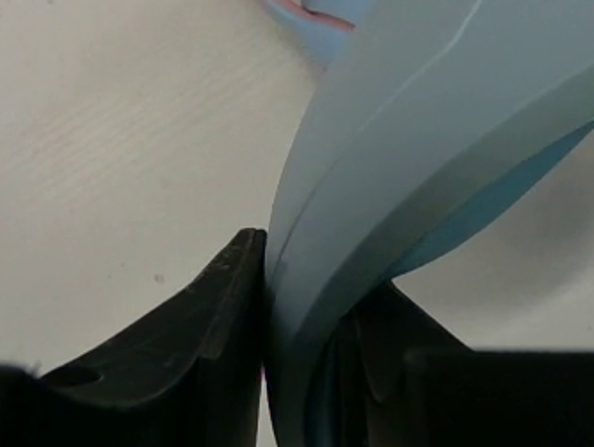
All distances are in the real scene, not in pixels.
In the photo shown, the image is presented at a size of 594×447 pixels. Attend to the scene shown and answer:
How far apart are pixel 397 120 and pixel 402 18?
0.017 m

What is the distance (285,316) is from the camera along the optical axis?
10.6 centimetres

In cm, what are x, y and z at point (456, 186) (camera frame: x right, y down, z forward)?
(1.9, -0.4, 8.1)

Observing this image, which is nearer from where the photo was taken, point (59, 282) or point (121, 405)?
point (121, 405)

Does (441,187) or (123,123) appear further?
(123,123)

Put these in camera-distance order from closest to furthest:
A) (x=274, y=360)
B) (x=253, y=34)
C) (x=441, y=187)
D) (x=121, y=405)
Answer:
(x=121, y=405) < (x=441, y=187) < (x=274, y=360) < (x=253, y=34)

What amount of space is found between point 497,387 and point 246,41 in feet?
1.025

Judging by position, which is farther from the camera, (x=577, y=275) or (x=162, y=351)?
(x=577, y=275)

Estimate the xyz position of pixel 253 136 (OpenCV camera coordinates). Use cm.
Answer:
(-2.1, -4.2, 33.5)

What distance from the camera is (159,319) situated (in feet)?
0.319

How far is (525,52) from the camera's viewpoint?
76mm

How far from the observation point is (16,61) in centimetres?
33.4

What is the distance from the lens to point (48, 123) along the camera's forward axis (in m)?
0.338

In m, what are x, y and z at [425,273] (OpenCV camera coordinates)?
(0.063, 0.024, 0.341)

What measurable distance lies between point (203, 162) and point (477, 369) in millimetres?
310

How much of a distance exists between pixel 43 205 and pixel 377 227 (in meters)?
0.289

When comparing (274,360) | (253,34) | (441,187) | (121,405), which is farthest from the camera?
(253,34)

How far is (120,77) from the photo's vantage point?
0.334 meters

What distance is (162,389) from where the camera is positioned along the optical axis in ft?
0.206

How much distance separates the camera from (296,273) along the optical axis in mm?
102

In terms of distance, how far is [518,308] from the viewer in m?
0.342
